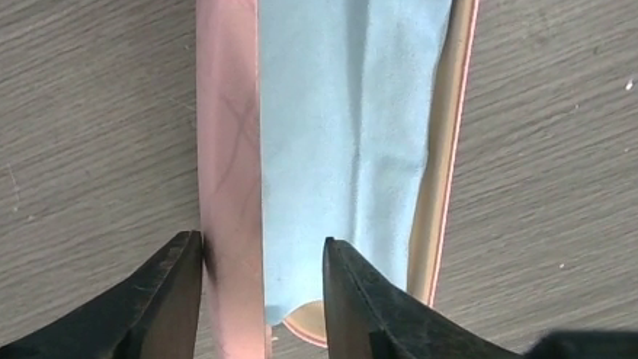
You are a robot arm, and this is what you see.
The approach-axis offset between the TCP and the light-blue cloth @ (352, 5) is 6 cm.
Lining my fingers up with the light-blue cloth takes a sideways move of 3 cm right.
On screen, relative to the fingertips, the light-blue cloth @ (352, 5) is higher.
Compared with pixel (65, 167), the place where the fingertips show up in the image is lower.
